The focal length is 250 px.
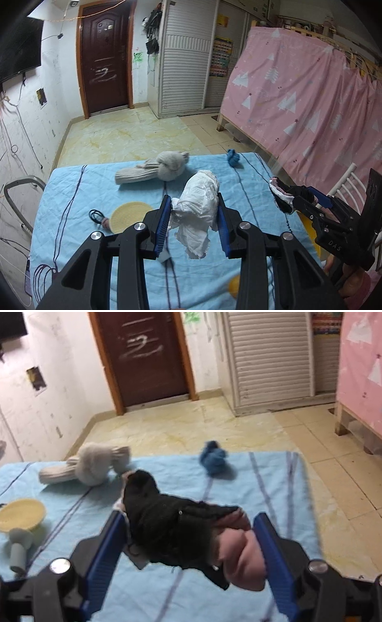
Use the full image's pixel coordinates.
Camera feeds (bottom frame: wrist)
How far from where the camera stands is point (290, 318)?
64.95 inches

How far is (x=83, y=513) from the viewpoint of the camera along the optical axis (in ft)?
0.957

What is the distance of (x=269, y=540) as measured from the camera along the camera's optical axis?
93 millimetres

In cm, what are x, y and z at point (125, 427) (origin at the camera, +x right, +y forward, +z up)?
(-63.9, 239.6, 38.7)

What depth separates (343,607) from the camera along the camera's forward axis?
0.055 m

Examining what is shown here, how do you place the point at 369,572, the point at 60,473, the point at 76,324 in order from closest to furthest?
the point at 60,473
the point at 369,572
the point at 76,324

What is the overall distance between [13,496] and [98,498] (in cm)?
18.2

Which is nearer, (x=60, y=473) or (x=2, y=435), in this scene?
(x=60, y=473)

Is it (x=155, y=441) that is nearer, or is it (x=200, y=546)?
(x=200, y=546)

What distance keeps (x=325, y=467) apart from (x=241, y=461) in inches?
51.46

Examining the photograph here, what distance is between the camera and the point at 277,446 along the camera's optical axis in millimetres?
1665

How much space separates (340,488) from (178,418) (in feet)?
5.087

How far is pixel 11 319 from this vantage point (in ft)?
3.768

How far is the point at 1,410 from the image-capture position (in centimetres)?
119.3

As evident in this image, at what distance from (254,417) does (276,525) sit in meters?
1.957

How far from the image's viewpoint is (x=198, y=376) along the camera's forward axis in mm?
2521

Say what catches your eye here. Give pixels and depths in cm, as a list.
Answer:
- grey handle [20,549]: 22.6 cm

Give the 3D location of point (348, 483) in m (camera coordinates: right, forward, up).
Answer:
(0.893, 1.231, -0.101)
